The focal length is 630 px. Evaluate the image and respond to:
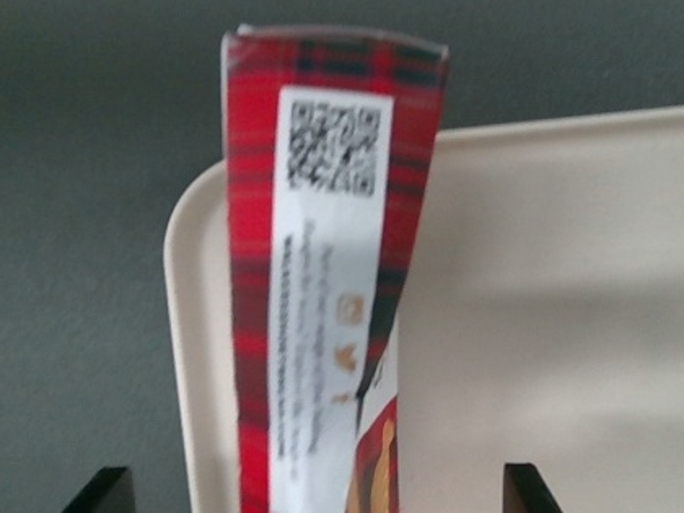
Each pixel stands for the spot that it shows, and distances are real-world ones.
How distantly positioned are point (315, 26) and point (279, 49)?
5.25 inches

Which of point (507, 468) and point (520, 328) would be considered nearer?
point (507, 468)

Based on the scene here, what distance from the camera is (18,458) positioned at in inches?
9.00

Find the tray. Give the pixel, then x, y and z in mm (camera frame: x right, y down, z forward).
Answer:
[648,359], at (111, 37, 224)

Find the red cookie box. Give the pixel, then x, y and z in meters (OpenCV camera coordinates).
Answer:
(315, 359), at (-0.004, 0.017, 0.107)

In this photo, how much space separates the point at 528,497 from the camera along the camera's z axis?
126 millimetres

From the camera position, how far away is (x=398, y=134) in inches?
4.26

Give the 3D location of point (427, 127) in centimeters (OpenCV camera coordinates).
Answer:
(1.5, -2.3, 11.1)

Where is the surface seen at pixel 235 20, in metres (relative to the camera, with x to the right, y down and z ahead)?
(-0.038, -0.085, 0.230)

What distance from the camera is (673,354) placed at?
224 mm

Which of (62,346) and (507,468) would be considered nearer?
(507,468)

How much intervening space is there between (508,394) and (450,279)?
0.047 m

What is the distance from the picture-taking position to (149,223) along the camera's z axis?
230 millimetres

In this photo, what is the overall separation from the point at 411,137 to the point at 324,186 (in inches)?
0.69

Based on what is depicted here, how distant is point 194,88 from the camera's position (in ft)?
0.756

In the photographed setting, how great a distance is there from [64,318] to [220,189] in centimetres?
7.4

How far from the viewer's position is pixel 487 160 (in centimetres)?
22.6

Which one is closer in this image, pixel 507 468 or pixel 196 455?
pixel 507 468

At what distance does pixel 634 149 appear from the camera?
22.6 cm
